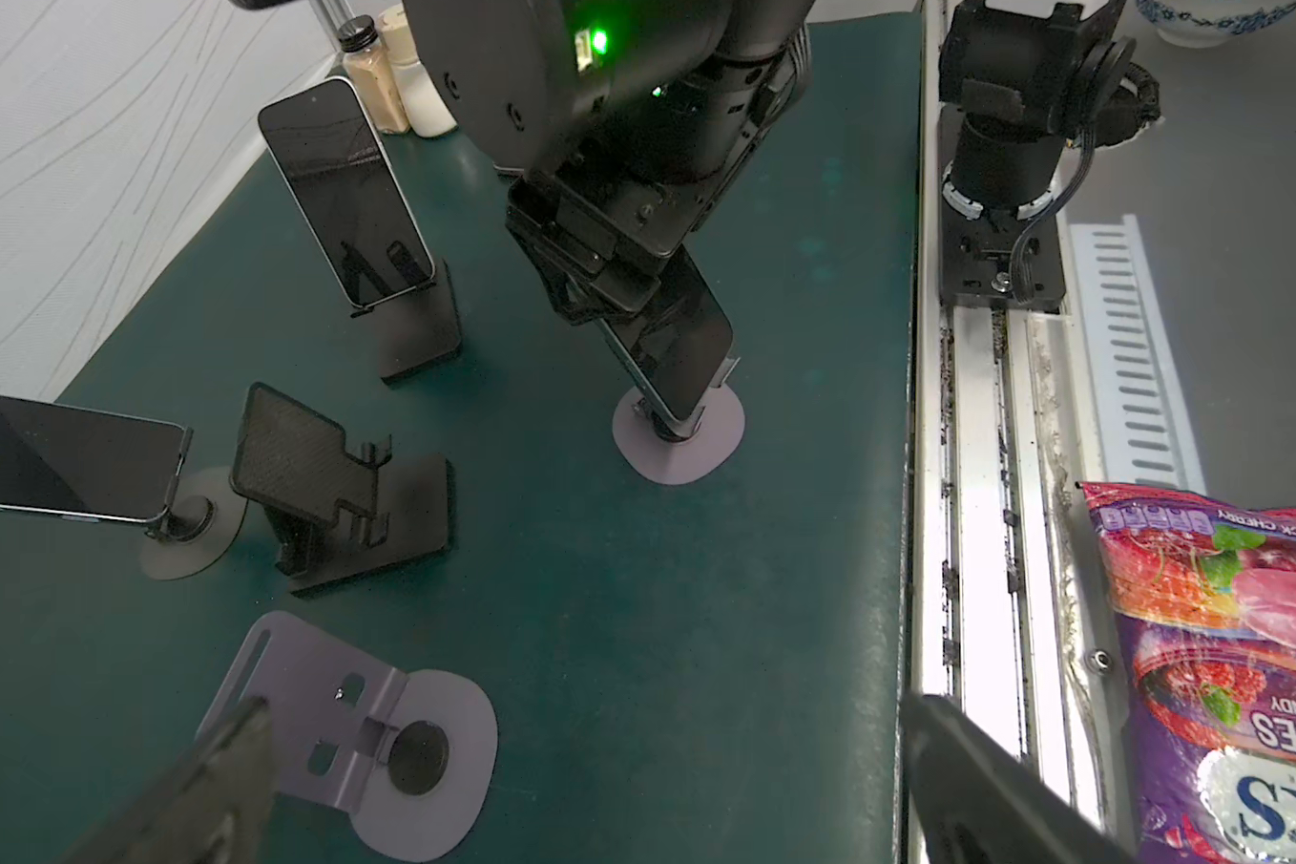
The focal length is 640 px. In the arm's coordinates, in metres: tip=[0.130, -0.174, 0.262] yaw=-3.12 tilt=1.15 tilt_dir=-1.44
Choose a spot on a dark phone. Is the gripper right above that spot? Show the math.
Dark phone: at (675, 346)
Where the gripper would land: (714, 855)
Gap right in the image ≈ 0.012 m (measured in the arm's xy plane; from this camera angle, the point appears left of the landing spot)
Gap up in the image ≈ 0.208 m
Image right, in the arm's axes = (cos(yaw), sin(yaw)) = (cos(-3.12), sin(-3.12)) = (-1.000, -0.022)
Image up, in the arm's axes = (-sin(yaw), cos(yaw)) = (0.022, -1.000)
Move = gap right × image right + gap up × image up = 0.012 × (-1.000, -0.022) + 0.208 × (0.022, -1.000) = (-0.007, -0.208) m
Target = tip + move = (0.130, -0.174) + (-0.007, -0.208) = (0.123, -0.382) m
Length of the move = √((-0.007)² + (-0.208)²) = 0.208 m
Lined up (within 0.02 m)? 0.208 ≥ 0.02, so no
